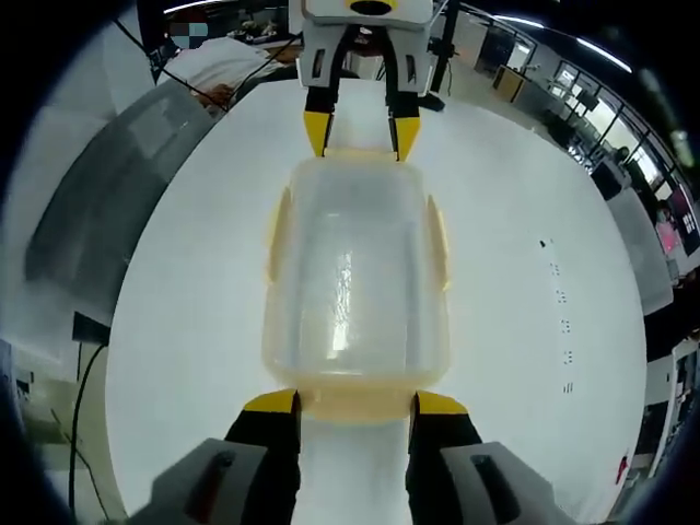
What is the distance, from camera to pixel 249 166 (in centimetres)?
27.7

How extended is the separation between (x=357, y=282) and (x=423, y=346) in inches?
3.38

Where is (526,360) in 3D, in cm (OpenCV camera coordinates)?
(19.6, 9.0, 19.1)

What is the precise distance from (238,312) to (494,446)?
215 millimetres

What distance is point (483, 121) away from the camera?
401 millimetres

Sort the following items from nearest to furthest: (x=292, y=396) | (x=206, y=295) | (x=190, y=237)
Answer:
(x=292, y=396) < (x=206, y=295) < (x=190, y=237)

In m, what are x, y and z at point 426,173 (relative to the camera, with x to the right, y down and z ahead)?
(0.104, -0.148, 0.285)

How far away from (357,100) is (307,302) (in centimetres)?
43.6

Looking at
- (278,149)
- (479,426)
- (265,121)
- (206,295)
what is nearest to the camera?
(479,426)

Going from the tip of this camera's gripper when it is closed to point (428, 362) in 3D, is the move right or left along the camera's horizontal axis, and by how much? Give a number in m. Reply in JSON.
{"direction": "right", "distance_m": 0.058}

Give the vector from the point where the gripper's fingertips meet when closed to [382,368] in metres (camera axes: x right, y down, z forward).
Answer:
(0.015, 0.021, 0.059)

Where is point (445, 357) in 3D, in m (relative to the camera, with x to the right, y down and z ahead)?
(0.087, 0.072, 0.192)

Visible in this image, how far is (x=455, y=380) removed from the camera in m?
0.184

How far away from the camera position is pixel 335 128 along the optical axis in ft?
1.048

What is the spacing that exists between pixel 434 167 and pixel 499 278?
18.1 centimetres

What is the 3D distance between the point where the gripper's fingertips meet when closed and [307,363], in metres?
0.077

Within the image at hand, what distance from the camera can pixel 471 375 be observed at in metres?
0.185

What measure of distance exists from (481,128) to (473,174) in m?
0.226

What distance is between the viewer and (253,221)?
0.783 feet

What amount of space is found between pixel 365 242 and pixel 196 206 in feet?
0.757

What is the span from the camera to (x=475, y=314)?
0.687 ft

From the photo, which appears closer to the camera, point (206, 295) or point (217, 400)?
point (217, 400)

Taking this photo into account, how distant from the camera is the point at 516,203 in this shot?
11.12 inches

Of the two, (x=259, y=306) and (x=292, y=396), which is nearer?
(x=292, y=396)

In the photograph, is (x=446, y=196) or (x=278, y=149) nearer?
(x=446, y=196)

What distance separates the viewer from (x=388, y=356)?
19.1 cm

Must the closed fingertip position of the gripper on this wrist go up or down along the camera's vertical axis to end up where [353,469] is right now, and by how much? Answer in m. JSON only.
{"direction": "down", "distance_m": 0.109}
